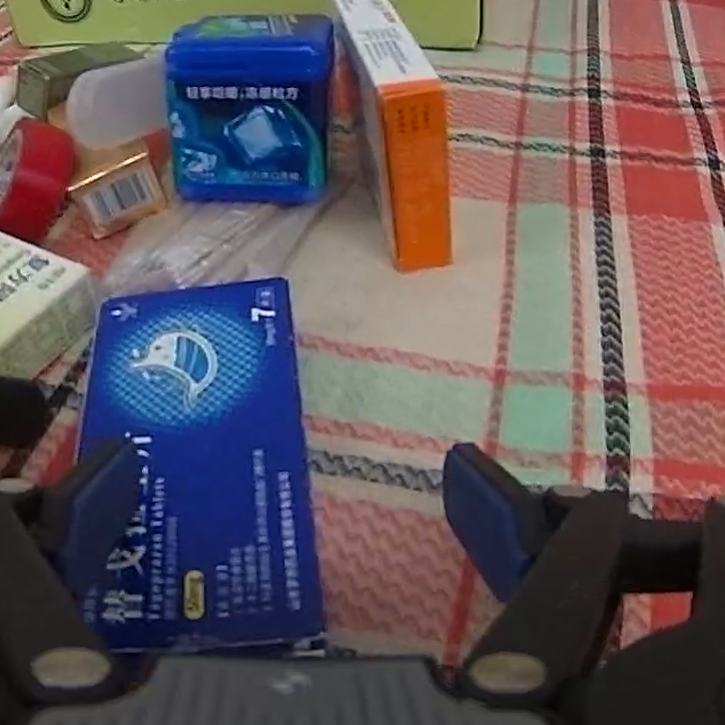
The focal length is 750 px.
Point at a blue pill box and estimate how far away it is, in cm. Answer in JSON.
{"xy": [249, 78], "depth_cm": 23.5}
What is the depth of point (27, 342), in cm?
20.7
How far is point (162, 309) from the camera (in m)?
0.205
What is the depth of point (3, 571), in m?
0.072
